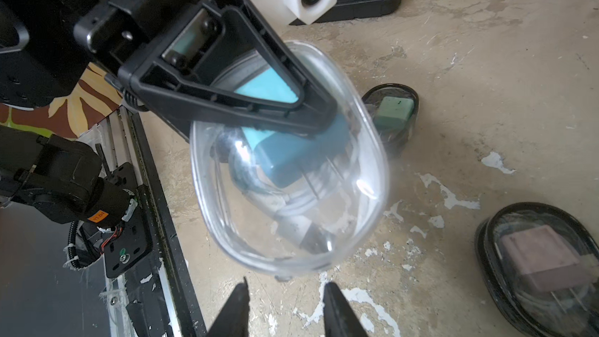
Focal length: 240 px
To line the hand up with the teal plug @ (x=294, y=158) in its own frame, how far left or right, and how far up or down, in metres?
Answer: 0.004m right, 0.045m up
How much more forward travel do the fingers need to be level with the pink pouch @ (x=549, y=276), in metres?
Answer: about 0.074m
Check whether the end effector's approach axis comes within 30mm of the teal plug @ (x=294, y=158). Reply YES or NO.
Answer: NO
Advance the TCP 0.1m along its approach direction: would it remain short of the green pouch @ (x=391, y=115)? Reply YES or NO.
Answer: YES
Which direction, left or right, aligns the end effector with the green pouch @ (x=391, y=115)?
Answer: right
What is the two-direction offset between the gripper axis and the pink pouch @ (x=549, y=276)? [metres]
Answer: 0.217m right, 0.079m down
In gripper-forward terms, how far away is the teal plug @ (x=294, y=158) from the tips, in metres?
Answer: about 0.026m
